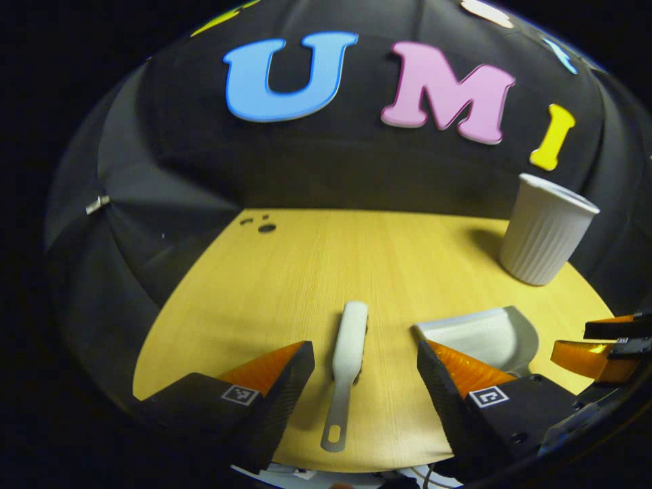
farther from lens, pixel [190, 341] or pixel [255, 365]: Pixel [190, 341].
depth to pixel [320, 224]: 522mm.
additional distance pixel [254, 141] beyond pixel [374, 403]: 286mm.
